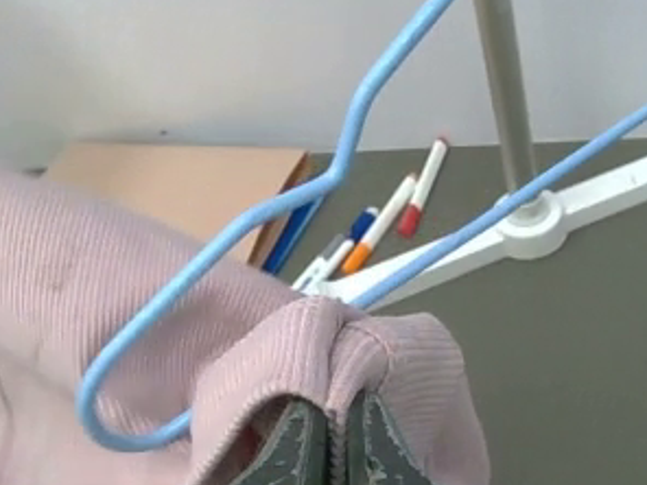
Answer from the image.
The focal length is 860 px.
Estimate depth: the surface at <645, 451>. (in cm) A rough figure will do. 53
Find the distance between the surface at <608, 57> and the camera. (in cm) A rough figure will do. 70
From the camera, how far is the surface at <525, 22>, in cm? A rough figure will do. 70
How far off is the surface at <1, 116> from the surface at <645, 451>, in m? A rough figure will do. 0.76
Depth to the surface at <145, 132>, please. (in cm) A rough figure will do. 92
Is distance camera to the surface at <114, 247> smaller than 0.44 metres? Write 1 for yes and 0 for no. 1
